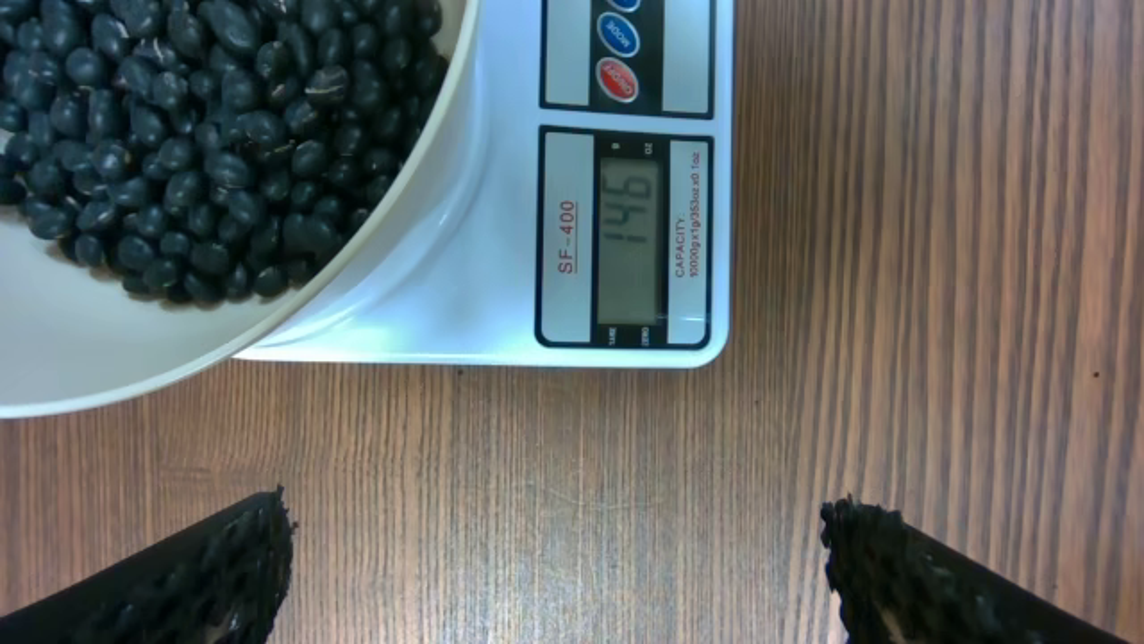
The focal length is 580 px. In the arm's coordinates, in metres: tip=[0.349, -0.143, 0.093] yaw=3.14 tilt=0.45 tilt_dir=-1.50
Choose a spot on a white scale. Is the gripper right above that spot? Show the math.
White scale: at (558, 269)
Going straight down, the gripper lands at: (581, 420)
Gap right in the image ~ -0.007 m
Gap up in the image ~ 0.050 m
Image right, in the arm's axes = (cos(yaw), sin(yaw)) = (cos(3.14), sin(3.14)) = (-1.000, 0.002)
Image up, in the arm's axes = (-sin(yaw), cos(yaw)) = (-0.002, -1.000)
Move = gap right * image right + gap up * image up = -0.007 * (-1.000, 0.002) + 0.050 * (-0.002, -1.000) = (0.007, -0.050) m
New position = tip + move = (0.349, -0.143) + (0.007, -0.050) = (0.356, -0.193) m
Distance to move = sqrt(0.007**2 + (-0.050)**2) = 0.050 m
Lined up (within 0.02 m)? 0.050 >= 0.02, so no
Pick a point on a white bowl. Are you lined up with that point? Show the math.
White bowl: at (97, 347)
Going straight down, the gripper lands at: (581, 420)
Gap right in the image ~ -0.108 m
Gap up in the image ~ 0.028 m
Image right, in the arm's axes = (cos(yaw), sin(yaw)) = (cos(3.14), sin(3.14)) = (-1.000, 0.002)
Image up, in the arm's axes = (-sin(yaw), cos(yaw)) = (-0.002, -1.000)
Move = gap right * image right + gap up * image up = -0.108 * (-1.000, 0.002) + 0.028 * (-0.002, -1.000) = (0.108, -0.028) m
New position = tip + move = (0.349, -0.143) + (0.108, -0.028) = (0.457, -0.171) m
Distance to move = sqrt(0.108**2 + (-0.028)**2) = 0.112 m
Lined up (within 0.02 m)? 0.112 >= 0.02, so no
